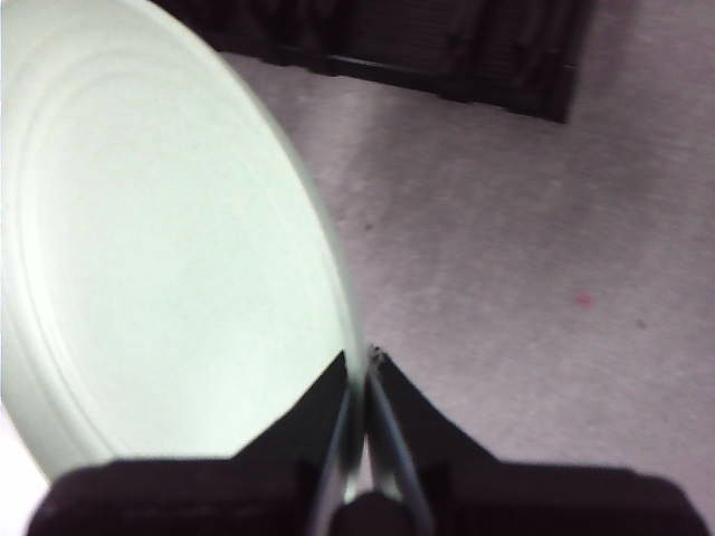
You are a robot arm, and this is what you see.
Please report the distance between the lens and the pale green plate located at (168, 246). Measure in cm.
Answer:
17.2 centimetres
I want to know how far the pale green plate located at (168, 246) is from the rack located at (425, 45). Measure in cm.
Answer:
28.7 centimetres
the spot at (429, 484) vs the rack located at (425, 45), which is further away
Answer:
the rack located at (425, 45)
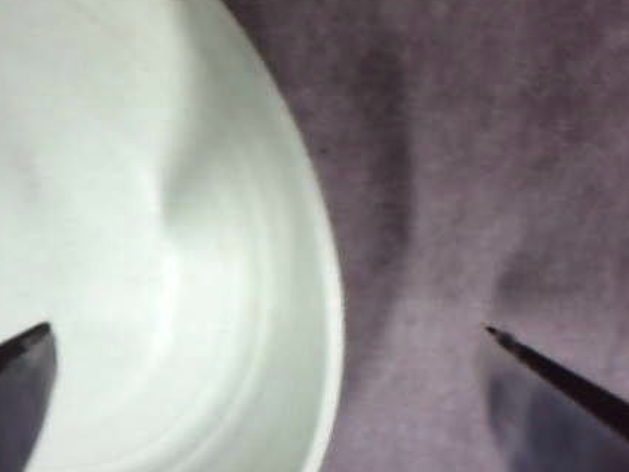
Please report the distance between the lens and the spot at (471, 204). Measure in cm.
Answer:
14.5 centimetres
I want to know how far the spot at (98, 139) is from the spot at (569, 338). Measure in cm.
Answer:
11.7 centimetres
the spot at (62, 449) vs the spot at (225, 138), which is further away
Answer:
the spot at (62, 449)
